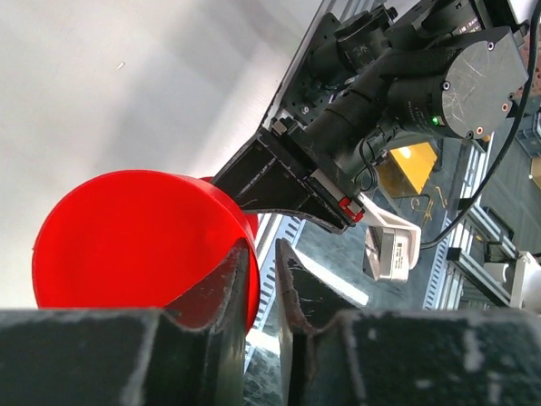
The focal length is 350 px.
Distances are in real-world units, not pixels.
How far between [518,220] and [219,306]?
3458 mm

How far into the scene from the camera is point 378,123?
272 millimetres

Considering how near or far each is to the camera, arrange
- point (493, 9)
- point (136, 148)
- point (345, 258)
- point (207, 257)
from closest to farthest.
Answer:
point (207, 257)
point (493, 9)
point (136, 148)
point (345, 258)

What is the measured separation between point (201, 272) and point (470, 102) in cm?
18.3

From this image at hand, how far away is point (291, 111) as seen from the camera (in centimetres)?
51.2

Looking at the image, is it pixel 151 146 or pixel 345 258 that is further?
pixel 345 258

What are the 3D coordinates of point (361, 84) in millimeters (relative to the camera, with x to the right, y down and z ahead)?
(72, -93, 277)

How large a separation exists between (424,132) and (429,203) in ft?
1.723

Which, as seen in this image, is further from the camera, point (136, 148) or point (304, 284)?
point (136, 148)

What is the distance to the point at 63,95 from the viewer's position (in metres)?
0.349

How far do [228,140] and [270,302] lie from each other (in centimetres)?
22.2

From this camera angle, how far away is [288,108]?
1.671 feet

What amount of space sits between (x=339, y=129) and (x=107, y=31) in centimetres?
28.7

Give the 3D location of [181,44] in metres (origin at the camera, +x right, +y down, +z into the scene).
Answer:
(-0.108, -0.194, 0.428)

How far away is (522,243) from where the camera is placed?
9.455ft

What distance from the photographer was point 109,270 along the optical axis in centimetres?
14.3

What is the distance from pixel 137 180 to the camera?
0.137 meters

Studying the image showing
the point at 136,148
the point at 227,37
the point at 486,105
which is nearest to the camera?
the point at 486,105

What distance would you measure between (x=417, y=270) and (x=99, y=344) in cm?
71.3

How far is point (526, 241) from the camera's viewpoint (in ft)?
9.621

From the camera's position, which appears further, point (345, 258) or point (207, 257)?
point (345, 258)

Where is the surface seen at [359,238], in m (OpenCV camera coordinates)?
(0.146, 0.059, 0.585)

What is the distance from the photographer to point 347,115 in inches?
10.56
